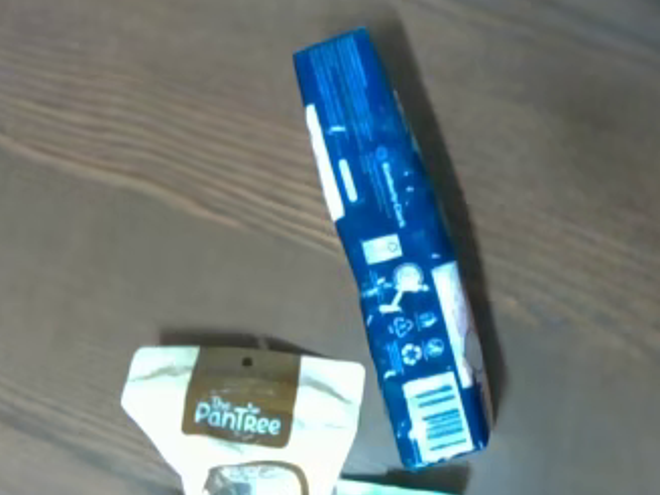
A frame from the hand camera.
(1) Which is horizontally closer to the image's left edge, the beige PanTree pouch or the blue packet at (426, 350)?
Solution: the beige PanTree pouch
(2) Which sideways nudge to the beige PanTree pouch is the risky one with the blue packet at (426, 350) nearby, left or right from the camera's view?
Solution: right
